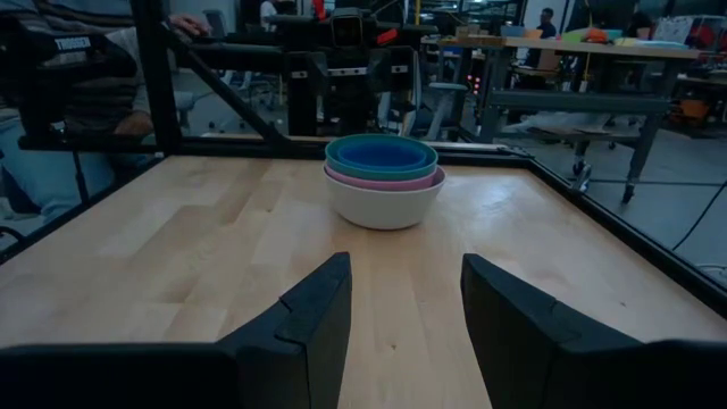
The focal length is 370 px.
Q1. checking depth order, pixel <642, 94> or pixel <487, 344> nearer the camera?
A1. Pixel <487, 344>.

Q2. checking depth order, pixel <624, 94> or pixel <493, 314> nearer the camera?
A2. Pixel <493, 314>.

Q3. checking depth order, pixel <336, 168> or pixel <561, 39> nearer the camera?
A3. Pixel <336, 168>.

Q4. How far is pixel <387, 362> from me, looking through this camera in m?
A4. About 0.289 m.

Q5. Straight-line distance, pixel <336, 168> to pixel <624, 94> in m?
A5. About 2.736 m.

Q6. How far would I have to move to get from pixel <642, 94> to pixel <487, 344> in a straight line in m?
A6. About 3.122 m.

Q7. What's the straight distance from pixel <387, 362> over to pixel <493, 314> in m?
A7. About 0.232 m.

